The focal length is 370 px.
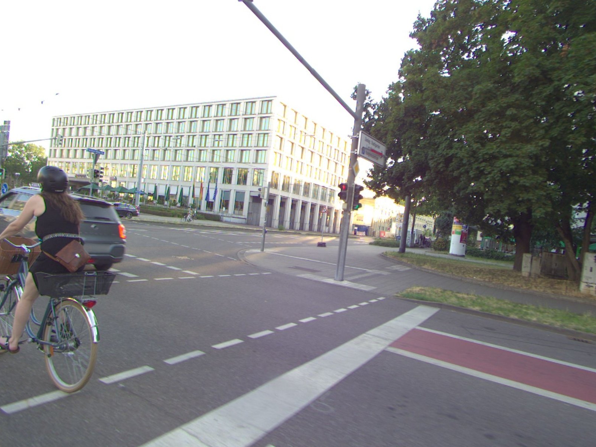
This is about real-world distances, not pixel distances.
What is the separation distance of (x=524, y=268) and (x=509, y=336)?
11.6 metres

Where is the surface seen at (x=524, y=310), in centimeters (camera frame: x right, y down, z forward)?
(630, 233, 1001)

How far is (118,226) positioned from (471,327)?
24.5 ft

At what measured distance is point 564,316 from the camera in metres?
9.66

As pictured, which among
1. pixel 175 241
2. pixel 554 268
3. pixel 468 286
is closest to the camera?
pixel 468 286

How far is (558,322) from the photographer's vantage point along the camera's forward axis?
8.72 metres

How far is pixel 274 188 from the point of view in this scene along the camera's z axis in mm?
68761

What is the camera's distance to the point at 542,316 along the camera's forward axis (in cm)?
912

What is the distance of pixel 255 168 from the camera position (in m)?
68.1

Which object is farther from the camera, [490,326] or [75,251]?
[490,326]

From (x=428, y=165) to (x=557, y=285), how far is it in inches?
278

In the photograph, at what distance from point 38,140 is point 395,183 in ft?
94.4

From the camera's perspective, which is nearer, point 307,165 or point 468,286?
point 468,286

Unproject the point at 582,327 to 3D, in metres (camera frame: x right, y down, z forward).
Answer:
(6.68, 2.35, 8.40)

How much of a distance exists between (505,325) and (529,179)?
535cm

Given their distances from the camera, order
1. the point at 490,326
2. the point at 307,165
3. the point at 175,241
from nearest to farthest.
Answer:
the point at 490,326, the point at 175,241, the point at 307,165

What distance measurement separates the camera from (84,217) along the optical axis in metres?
3.15

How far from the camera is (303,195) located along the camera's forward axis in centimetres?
7709

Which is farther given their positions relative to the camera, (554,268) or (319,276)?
(554,268)

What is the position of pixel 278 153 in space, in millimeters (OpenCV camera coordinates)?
(-3582, -12474, 68483)

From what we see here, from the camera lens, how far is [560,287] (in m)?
14.4

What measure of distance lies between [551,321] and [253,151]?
6333 centimetres

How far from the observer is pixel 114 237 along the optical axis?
7.25 metres
